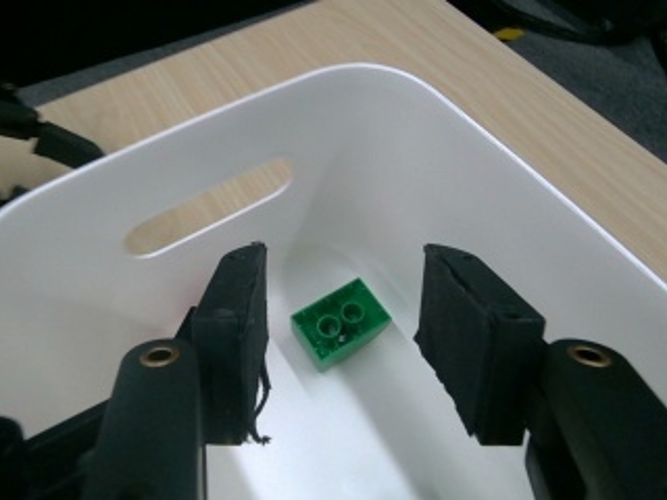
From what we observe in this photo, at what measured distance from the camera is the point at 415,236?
0.758 ft

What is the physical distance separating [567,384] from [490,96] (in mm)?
380

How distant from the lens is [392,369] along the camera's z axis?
26.5cm

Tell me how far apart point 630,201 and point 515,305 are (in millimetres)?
332

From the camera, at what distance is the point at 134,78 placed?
15.42 inches

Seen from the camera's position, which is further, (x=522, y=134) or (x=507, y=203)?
(x=522, y=134)

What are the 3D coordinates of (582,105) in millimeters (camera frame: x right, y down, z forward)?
(211, -123, 396)

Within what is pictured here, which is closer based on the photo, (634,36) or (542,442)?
(542,442)

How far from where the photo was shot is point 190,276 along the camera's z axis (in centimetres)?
23.0

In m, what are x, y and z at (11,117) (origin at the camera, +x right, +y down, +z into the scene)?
(-0.192, -0.079, 0.257)

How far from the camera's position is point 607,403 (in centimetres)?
5.9

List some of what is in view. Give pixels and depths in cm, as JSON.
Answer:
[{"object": "white bin", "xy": [509, 196], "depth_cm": 17.0}, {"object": "green brick", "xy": [340, 321], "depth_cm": 25.3}, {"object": "light wooden table", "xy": [595, 165], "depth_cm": 36.2}]

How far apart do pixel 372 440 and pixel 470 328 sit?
0.189 m

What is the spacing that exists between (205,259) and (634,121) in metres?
1.447

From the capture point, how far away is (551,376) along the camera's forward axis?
68 millimetres

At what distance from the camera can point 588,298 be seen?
0.163 metres

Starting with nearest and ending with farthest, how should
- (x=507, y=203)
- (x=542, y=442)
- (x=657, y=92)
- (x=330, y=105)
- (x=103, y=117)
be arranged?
(x=542, y=442) → (x=507, y=203) → (x=330, y=105) → (x=103, y=117) → (x=657, y=92)

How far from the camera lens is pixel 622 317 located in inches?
6.07
